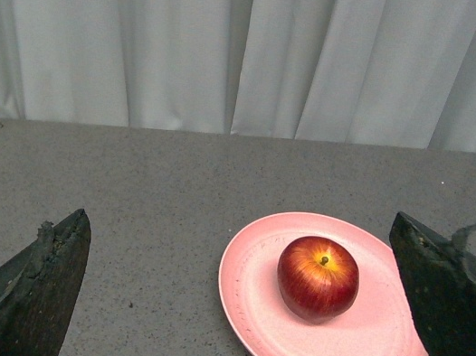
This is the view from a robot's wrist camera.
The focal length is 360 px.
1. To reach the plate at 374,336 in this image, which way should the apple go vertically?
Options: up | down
down
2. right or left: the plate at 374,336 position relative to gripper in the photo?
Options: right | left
right
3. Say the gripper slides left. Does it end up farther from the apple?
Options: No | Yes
Yes
